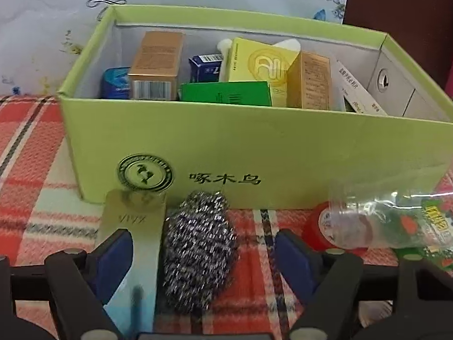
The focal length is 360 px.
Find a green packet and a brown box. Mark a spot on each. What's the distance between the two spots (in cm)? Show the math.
Green packet: at (246, 93), depth ≈ 23.4 cm
Brown box: at (153, 74), depth ≈ 21.8 cm
Difference across the image ≈ 6.1 cm
Depth difference = 23.4 − 21.8 = 1.6 cm
Distance = √(difference across the image² + depth difference²) = √(6.1² + 1.6²) = 6.3 cm
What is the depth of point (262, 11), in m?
0.316
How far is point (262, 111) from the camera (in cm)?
18.8
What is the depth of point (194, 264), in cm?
17.6
